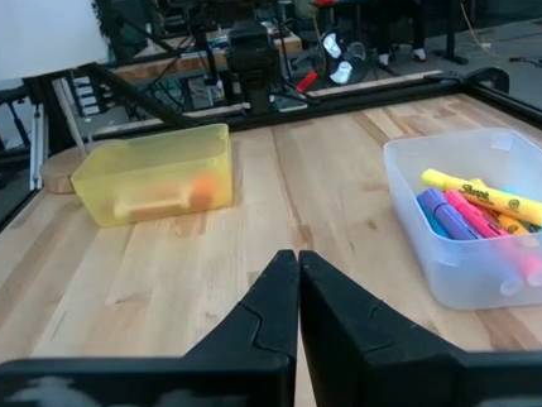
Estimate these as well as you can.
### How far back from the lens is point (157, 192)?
0.488 m

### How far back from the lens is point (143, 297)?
0.364 m

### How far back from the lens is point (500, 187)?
0.404 m

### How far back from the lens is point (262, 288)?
0.081 m

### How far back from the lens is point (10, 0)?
0.506 m

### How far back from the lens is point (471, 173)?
0.429 m

